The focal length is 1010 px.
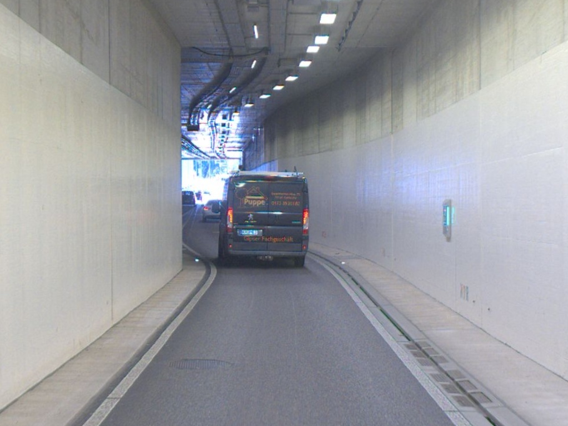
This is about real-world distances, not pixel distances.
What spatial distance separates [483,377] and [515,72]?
3648 mm

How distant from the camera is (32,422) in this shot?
7.39 m

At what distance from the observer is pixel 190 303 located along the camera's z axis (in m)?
16.4

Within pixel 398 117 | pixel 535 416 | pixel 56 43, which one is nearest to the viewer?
pixel 535 416

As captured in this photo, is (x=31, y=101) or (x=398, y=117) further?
(x=398, y=117)

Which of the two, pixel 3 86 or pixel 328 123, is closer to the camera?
pixel 3 86

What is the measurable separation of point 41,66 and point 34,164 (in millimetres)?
909

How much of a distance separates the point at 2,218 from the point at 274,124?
37188 mm

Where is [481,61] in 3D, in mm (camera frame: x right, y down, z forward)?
(2601, -1901, 13244)

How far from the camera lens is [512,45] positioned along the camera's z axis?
11.6 m

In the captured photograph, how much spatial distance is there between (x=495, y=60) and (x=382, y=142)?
12.4 meters

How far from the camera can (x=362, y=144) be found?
28147 mm

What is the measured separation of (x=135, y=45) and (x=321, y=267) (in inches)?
413

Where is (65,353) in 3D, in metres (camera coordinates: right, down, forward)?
(-2.18, 1.34, 10.12)

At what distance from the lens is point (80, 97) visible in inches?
438

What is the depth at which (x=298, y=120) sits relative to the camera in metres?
38.5

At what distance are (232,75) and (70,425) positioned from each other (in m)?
22.4

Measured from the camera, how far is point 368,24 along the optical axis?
20.0m

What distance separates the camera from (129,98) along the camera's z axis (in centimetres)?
1472

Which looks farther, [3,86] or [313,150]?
[313,150]

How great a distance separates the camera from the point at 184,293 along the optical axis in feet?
58.5

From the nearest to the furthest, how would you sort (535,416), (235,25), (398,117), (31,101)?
(535,416) < (31,101) < (235,25) < (398,117)

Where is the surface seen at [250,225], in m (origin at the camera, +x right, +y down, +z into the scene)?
(-0.79, 0.27, 23.62)
